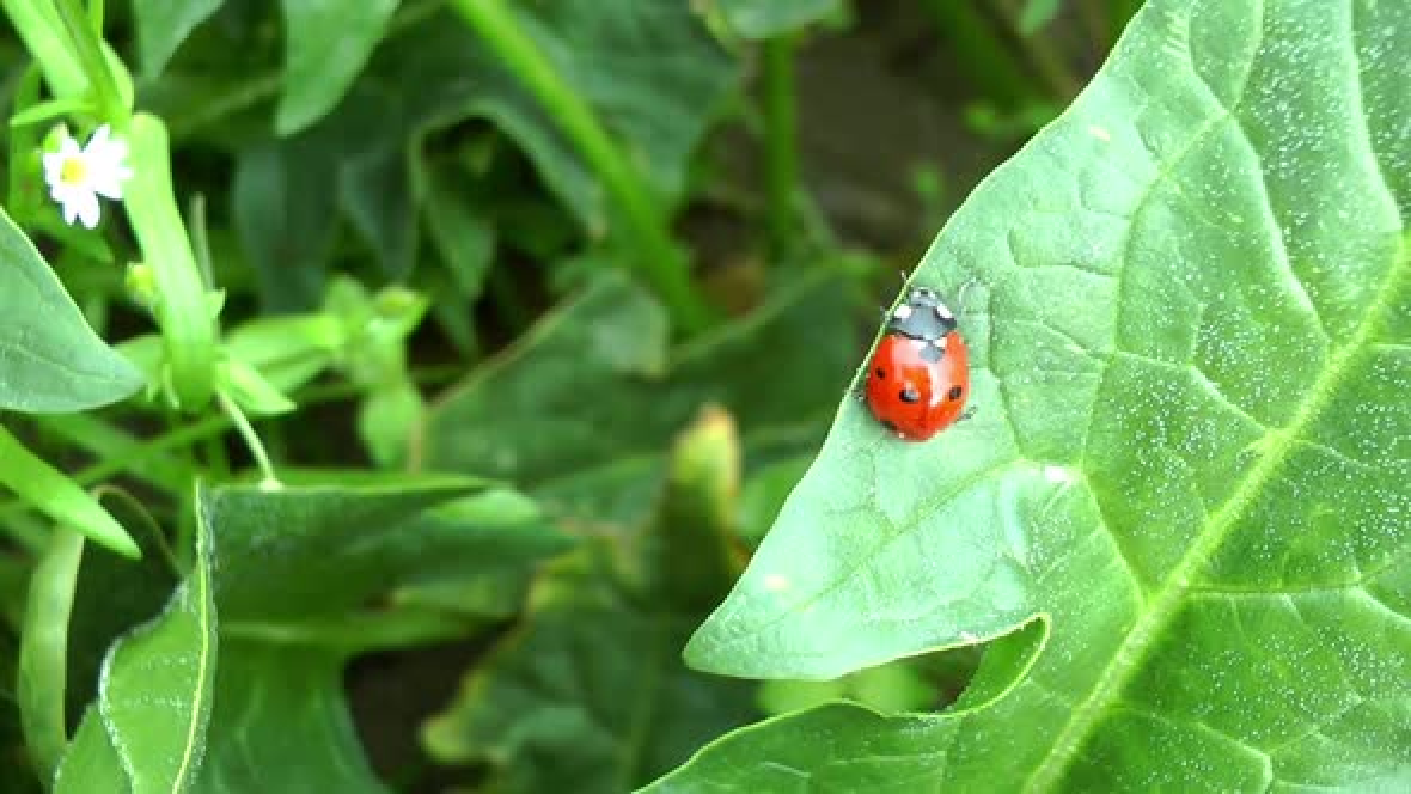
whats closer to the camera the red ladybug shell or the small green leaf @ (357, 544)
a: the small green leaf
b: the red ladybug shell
b
